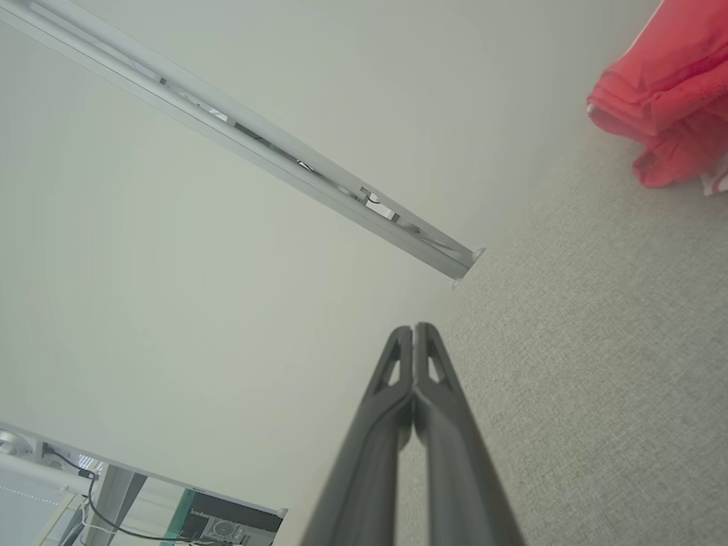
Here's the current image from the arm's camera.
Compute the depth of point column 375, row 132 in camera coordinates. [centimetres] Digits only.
67.1
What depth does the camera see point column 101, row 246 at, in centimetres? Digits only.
79.6
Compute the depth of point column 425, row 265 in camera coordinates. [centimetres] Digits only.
76.6
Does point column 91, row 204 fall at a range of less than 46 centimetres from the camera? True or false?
False
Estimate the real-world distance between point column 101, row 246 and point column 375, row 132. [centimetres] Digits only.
58.1
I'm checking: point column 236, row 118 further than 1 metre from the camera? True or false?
False
